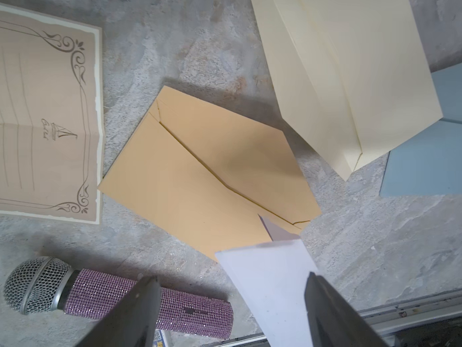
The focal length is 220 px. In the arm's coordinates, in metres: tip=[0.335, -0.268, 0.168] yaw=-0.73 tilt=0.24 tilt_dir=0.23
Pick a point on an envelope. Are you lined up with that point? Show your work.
Envelope: at (203, 172)
Going straight down, the gripper lands at: (214, 167)
Offset right in the picture ≈ -0.011 m
Offset up in the picture ≈ -0.004 m
Picture right, in the arm's axes = (cos(yaw), sin(yaw)) = (cos(-0.73), sin(-0.73)) = (0.745, -0.667)
Picture up, in the arm's axes = (-sin(yaw), cos(yaw)) = (0.667, 0.745)
Move = offset right × picture right + offset up × picture up = -0.011 × (0.745, -0.667) + (-0.004) × (0.667, 0.745) = (-0.011, 0.004) m
New position = tip + move = (0.335, -0.268) + (-0.011, 0.004) = (0.324, -0.264) m
Length of the move = √((-0.011)² + 0.004²) = 0.012 m
Lined up (within 0.02 m)? 0.012 < 0.02, so yes
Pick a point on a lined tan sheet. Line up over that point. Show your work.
Lined tan sheet: at (19, 62)
Going straight down, the gripper lands at: (214, 167)
Offset right in the picture ≈ -0.162 m
Offset up in the picture ≈ 0.098 m
Picture right, in the arm's axes = (cos(yaw), sin(yaw)) = (cos(-0.73), sin(-0.73)) = (0.745, -0.667)
Picture up, in the arm's axes = (-sin(yaw), cos(yaw)) = (0.667, 0.745)
Move = offset right × picture right + offset up × picture up = -0.162 × (0.745, -0.667) + 0.098 × (0.667, 0.745) = (-0.055, 0.181) m
New position = tip + move = (0.335, -0.268) + (-0.055, 0.181) = (0.280, -0.087) m
Length of the move = √((-0.055)² + 0.181²) = 0.189 m
Lined up before moving (within 0.02 m)? 0.189 ≥ 0.02, so no
